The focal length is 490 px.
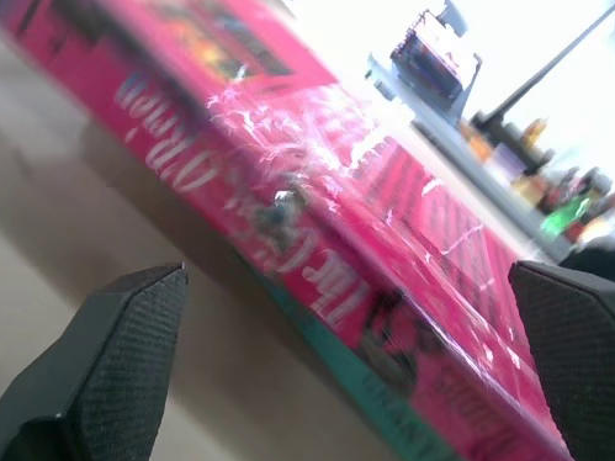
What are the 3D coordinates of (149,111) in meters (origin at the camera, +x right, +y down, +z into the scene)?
(-0.042, -0.032, 0.130)

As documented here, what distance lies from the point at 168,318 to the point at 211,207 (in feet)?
0.15

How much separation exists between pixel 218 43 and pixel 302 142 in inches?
1.89

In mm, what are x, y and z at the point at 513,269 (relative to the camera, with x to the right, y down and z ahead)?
(44, 8, 103)

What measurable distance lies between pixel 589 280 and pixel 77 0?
13.6cm

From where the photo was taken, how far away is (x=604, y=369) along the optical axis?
7.0 cm

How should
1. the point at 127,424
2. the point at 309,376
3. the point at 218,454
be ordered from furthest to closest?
the point at 309,376 → the point at 218,454 → the point at 127,424

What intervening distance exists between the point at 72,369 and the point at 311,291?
0.258ft

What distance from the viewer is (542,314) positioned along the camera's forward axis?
0.294 ft

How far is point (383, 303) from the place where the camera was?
0.13 meters

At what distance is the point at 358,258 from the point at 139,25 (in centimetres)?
8.4

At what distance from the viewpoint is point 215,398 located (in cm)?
13.7

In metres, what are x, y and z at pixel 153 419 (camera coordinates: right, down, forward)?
(-0.026, 0.032, 0.080)

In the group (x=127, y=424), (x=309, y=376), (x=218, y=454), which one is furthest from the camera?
(x=309, y=376)

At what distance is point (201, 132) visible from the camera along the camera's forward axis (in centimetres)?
12.8

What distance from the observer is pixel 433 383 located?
0.13m

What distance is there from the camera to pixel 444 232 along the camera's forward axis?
0.643 feet

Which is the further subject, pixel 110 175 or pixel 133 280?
pixel 110 175

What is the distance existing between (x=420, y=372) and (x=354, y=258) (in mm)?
37

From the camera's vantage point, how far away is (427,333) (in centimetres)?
12.8

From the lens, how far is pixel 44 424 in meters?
0.06

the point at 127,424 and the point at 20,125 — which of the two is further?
the point at 20,125
